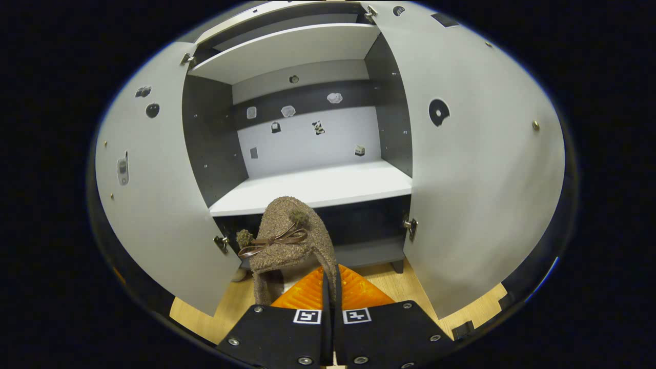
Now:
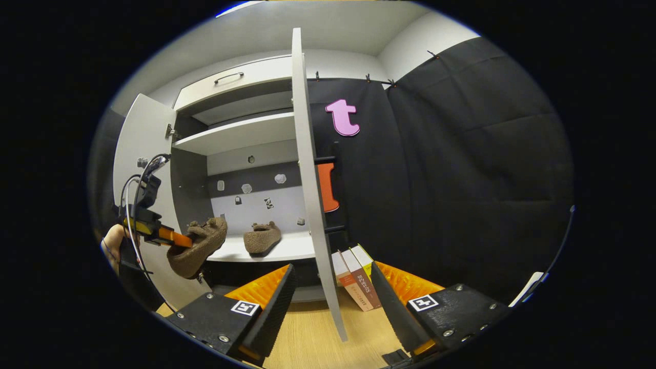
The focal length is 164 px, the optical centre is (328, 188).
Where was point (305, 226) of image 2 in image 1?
[364, 157]
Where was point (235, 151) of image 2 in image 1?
[270, 71]
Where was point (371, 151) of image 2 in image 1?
hidden
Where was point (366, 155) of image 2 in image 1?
hidden
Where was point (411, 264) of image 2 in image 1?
hidden
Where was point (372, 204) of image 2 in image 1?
hidden
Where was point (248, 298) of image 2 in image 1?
on the gripper
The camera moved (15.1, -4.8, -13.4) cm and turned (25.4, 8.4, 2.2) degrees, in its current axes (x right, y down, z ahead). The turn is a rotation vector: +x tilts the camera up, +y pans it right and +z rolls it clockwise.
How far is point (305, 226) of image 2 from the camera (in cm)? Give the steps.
Same point in image 1: (364, 157)
Lens distortion: too large to triangulate
Depth by eye ≈ 73.1 cm
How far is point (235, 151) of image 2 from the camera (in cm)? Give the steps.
Same point in image 1: (270, 71)
Lens distortion: too large to triangulate
Depth by eye ≈ 66.3 cm
